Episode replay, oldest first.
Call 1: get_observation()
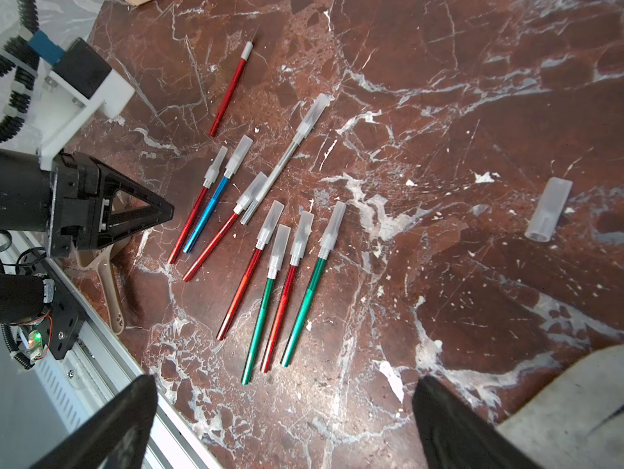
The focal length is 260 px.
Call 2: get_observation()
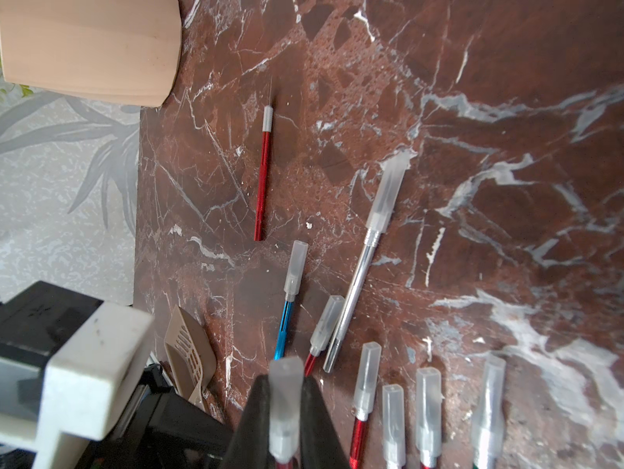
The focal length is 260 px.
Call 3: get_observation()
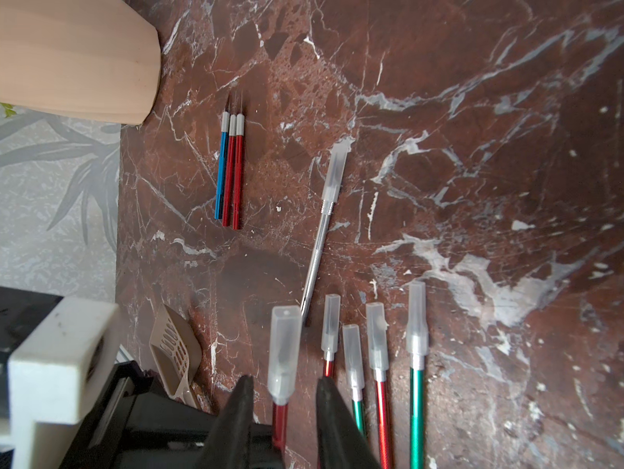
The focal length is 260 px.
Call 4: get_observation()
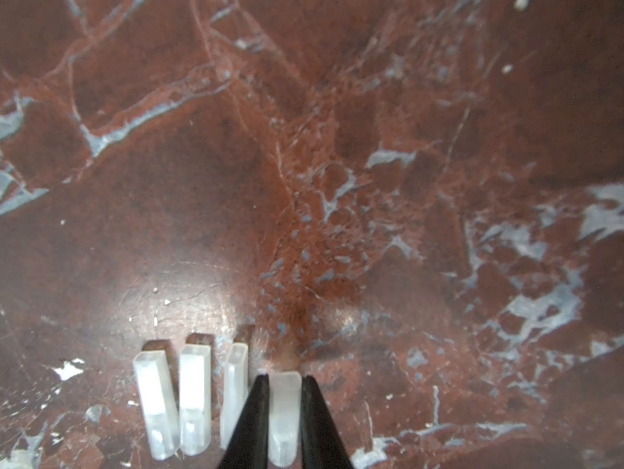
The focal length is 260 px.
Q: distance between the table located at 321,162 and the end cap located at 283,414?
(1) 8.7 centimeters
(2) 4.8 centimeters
1

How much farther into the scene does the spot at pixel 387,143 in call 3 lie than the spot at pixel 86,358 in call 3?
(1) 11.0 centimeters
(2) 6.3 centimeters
1

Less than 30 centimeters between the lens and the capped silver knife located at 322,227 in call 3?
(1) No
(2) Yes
2

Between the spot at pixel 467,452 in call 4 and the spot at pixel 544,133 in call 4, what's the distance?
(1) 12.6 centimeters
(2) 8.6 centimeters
1

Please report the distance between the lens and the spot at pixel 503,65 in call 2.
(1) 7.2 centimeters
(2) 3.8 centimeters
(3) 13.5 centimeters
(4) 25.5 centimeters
3

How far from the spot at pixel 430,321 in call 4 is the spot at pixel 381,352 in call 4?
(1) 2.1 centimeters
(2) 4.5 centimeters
1

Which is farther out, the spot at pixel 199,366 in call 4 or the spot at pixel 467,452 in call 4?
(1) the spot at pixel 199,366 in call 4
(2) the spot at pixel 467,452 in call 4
2

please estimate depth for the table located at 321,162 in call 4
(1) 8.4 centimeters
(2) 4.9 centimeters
1

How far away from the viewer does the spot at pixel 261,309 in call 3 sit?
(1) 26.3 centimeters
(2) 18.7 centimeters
1

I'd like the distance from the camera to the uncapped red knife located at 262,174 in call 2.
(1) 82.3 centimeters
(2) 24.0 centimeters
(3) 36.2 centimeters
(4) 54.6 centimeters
2

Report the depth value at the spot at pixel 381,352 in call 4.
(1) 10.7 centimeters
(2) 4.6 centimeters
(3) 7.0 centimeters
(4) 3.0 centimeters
1

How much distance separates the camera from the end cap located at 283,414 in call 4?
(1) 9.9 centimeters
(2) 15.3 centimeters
1

